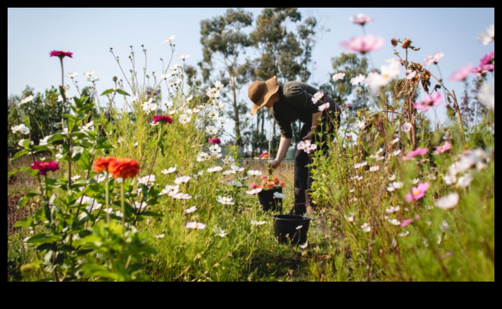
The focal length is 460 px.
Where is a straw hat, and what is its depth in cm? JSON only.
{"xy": [262, 93], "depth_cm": 356.7}
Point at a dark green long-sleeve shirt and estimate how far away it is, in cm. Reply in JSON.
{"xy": [297, 106], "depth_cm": 346.7}
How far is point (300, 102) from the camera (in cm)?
341.8
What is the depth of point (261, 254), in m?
2.349
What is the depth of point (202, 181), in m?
2.520
